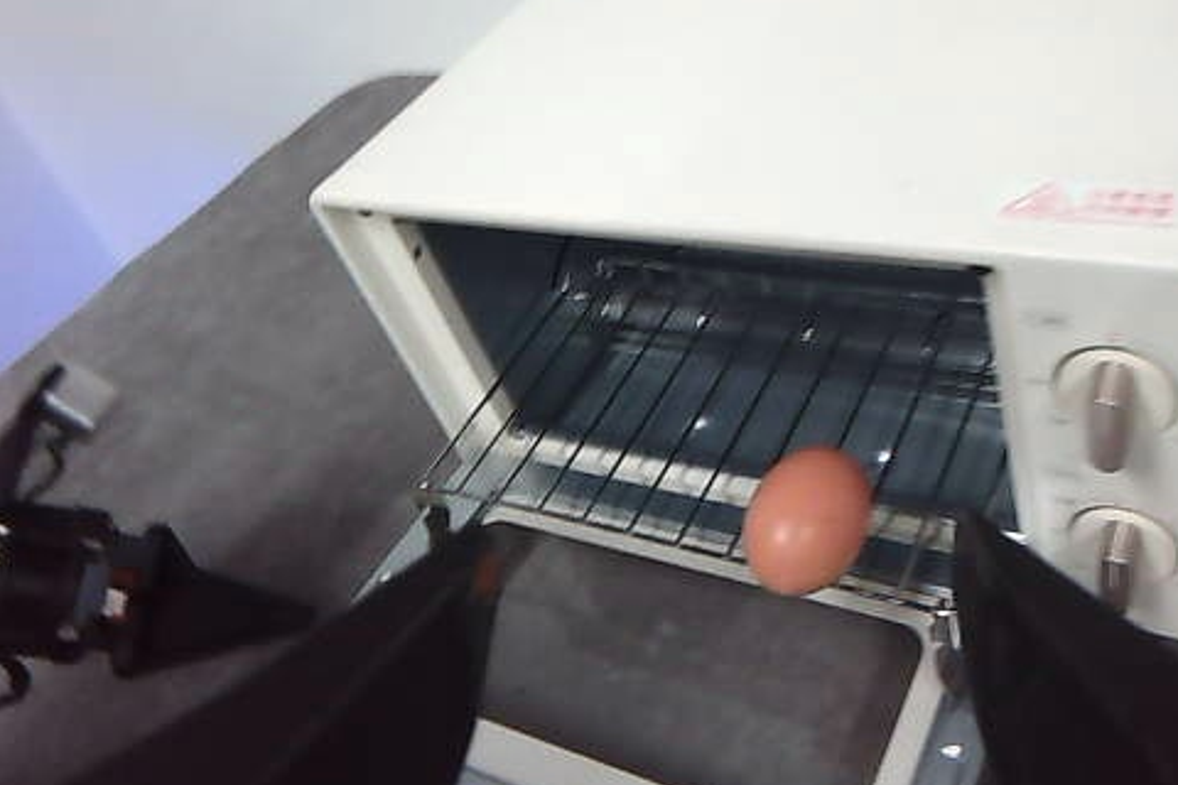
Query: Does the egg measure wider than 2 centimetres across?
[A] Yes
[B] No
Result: A
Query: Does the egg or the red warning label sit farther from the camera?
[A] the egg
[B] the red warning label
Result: A
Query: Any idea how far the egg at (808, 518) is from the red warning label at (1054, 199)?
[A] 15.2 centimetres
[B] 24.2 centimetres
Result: A
